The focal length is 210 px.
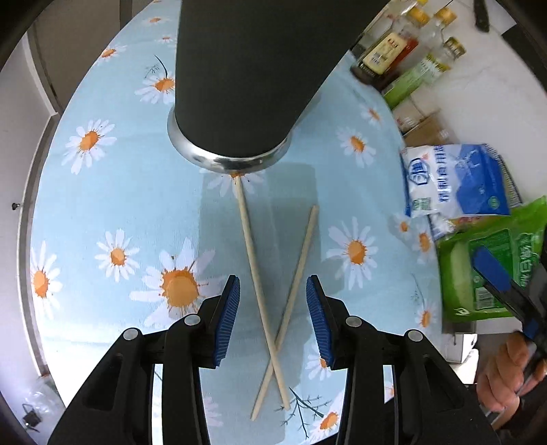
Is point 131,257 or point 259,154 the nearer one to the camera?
point 131,257

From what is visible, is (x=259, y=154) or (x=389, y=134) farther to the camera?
(x=389, y=134)

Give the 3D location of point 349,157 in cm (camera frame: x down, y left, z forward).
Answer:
(-8.0, -8.4, 21.9)

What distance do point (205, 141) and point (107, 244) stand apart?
106mm

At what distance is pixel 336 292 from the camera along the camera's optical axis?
0.566 feet

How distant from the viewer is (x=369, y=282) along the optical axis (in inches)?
7.36

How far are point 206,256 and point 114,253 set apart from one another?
71 millimetres

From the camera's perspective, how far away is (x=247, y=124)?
124 mm

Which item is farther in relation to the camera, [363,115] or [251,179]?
[363,115]

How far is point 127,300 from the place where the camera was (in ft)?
0.379

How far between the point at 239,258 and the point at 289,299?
49 millimetres

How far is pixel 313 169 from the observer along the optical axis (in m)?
0.195

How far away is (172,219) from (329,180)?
14.6 centimetres

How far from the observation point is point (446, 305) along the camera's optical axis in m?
0.227

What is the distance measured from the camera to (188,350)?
0.061m

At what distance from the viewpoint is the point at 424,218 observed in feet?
0.817

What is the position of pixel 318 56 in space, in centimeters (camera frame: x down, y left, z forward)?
(-8.5, -2.1, 7.8)

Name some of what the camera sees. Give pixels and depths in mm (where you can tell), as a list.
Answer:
- daisy tablecloth (119, 205): 128 mm
- tall black utensil holder (239, 85): 91 mm
- green packet (457, 279)
